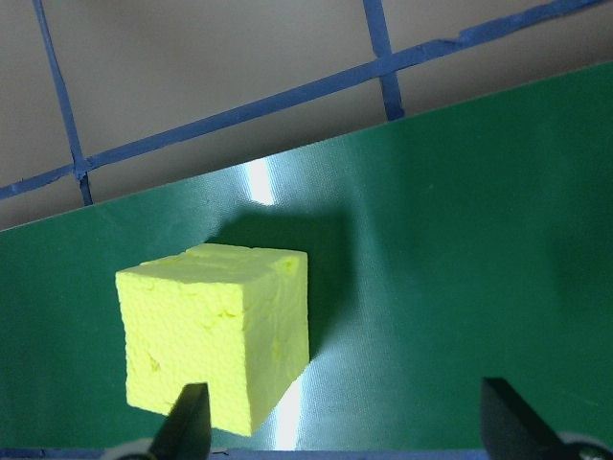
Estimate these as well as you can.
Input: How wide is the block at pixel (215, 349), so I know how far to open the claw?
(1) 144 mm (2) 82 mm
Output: 2
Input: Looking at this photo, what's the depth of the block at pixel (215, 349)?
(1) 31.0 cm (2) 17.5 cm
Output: 2
